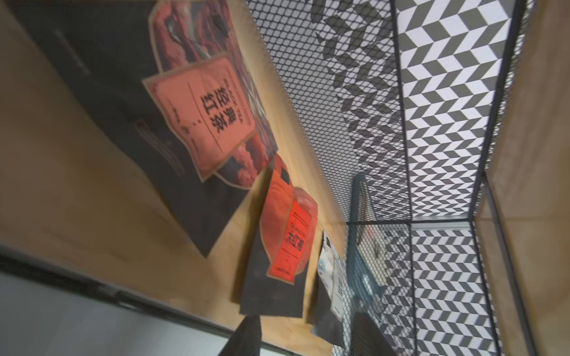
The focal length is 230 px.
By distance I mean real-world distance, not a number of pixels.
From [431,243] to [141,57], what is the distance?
0.88 m

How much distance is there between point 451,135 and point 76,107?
532mm

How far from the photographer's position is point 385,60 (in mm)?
331

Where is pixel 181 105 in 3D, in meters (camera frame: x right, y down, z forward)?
(-0.049, -0.032, 0.108)

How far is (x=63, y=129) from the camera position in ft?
0.23

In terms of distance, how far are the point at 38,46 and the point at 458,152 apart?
58.9cm

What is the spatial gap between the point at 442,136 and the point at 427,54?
180 mm

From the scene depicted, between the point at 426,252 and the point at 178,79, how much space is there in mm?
857

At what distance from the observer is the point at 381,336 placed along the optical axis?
7.2cm

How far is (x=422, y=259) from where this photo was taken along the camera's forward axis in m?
0.73

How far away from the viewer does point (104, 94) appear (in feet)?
0.26

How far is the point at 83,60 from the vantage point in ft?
0.24

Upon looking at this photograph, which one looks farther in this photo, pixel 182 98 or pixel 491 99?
pixel 491 99

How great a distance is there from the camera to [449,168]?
51.1cm

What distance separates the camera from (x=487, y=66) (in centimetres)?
32.0

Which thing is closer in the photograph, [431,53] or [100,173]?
[100,173]

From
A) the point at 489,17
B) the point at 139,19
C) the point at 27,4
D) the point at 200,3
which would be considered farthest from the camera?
the point at 489,17

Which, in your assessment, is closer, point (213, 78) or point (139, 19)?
point (139, 19)

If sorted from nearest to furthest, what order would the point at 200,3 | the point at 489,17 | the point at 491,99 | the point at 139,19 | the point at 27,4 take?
the point at 27,4, the point at 139,19, the point at 200,3, the point at 489,17, the point at 491,99

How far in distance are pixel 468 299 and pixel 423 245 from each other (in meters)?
0.18

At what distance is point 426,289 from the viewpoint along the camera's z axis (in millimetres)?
689

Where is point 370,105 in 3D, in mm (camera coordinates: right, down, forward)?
(149, -116, 391)

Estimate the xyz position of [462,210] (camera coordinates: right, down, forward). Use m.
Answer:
(0.500, 0.086, 0.624)
